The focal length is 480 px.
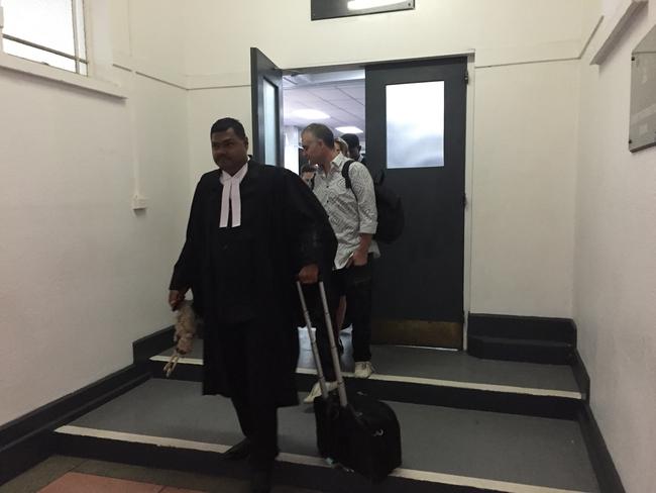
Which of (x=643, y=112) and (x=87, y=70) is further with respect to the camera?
(x=87, y=70)

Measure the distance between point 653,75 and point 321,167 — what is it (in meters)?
1.64

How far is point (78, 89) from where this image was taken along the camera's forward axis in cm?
267

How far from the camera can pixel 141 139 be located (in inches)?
126

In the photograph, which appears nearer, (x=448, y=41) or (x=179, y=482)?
(x=179, y=482)

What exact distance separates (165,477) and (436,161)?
2.50 m

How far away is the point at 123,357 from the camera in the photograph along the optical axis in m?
3.03

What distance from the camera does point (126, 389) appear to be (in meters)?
3.00

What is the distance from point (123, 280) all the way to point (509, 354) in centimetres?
249

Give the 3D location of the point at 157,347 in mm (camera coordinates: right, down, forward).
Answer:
(-1163, 687, 3307)

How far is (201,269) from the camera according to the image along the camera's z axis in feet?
7.09

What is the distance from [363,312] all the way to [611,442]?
1322mm

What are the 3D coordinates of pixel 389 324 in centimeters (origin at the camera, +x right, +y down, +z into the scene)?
(44, 56, 347)

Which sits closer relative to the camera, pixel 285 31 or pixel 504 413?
pixel 504 413

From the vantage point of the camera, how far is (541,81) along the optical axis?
3037mm

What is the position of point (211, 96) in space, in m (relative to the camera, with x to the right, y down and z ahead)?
(-0.89, -1.15, 3.70)

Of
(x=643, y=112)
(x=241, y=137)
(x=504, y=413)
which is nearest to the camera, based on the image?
(x=643, y=112)

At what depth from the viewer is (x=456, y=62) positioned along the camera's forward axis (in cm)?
323

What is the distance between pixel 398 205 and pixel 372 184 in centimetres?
21

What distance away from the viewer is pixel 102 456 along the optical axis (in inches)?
95.5

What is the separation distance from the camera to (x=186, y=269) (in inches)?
85.4

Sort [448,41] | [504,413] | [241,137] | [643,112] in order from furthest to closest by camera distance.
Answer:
1. [448,41]
2. [504,413]
3. [241,137]
4. [643,112]

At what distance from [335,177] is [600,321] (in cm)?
150
